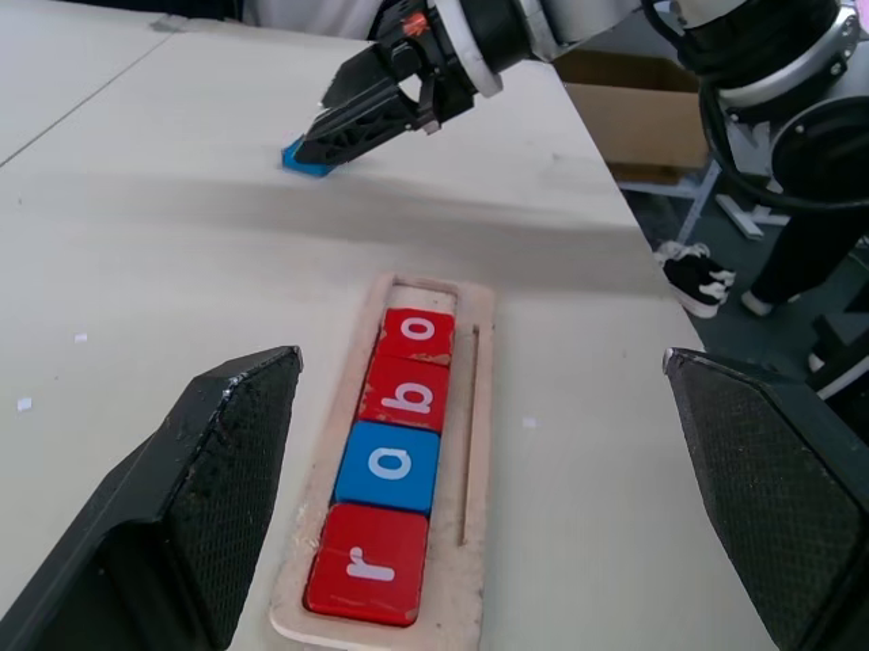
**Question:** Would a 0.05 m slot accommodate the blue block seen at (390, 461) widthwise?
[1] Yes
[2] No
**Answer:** [1] Yes

